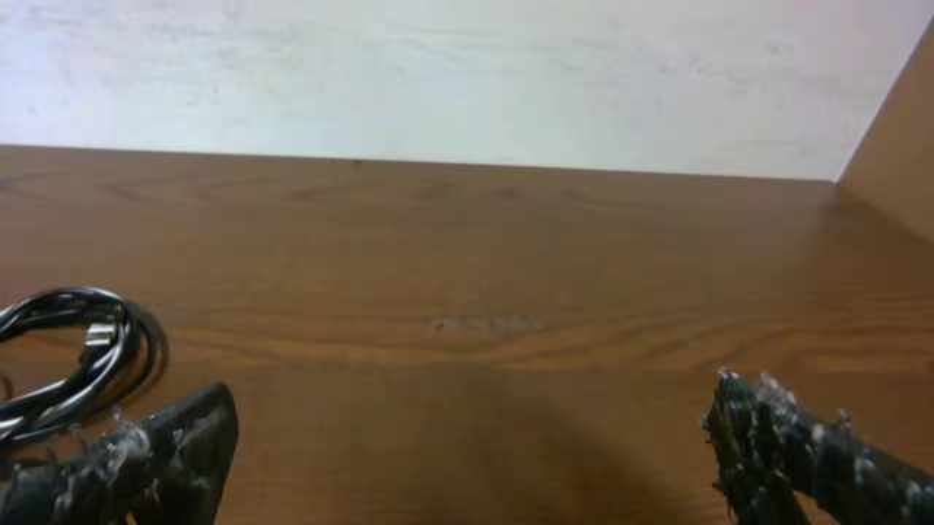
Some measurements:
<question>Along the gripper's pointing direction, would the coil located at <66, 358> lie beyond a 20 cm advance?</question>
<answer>no</answer>
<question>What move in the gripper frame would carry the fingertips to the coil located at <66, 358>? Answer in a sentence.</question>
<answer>It's 25.5 cm left, 11.0 cm down and 17.3 cm forward in the gripper's frame.</answer>
